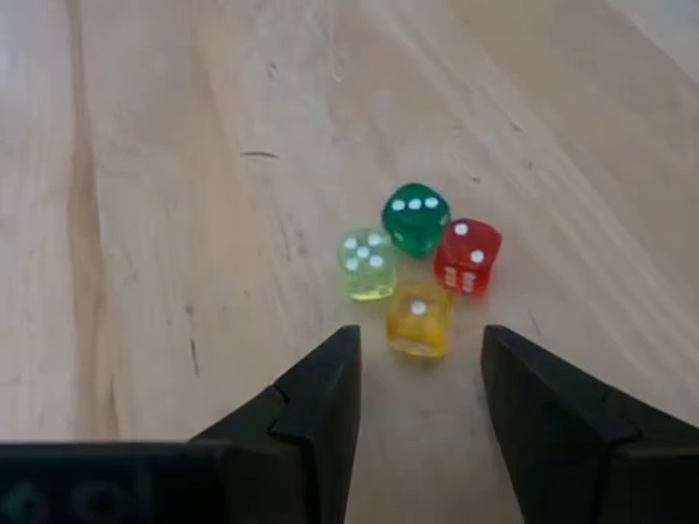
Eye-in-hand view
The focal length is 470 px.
How far does the camera sit from the spot at x=254, y=166, in cm?
15.5 centimetres
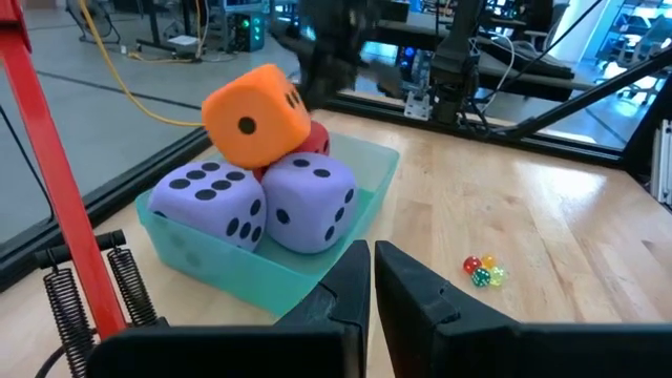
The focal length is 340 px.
How far does the camera sit from the spot at x=488, y=200, in cm?
49.4 centimetres
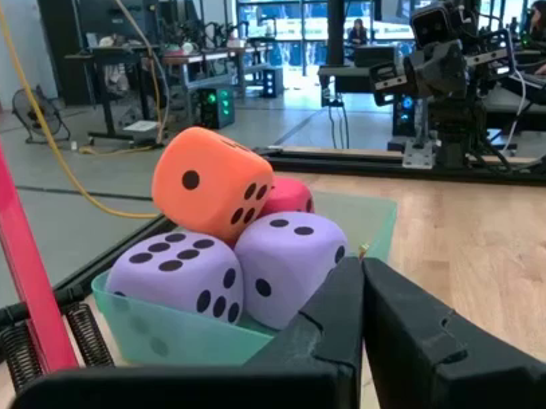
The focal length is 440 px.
How far does the camera sit from the spot at x=209, y=91, in cm?
467.8 centimetres
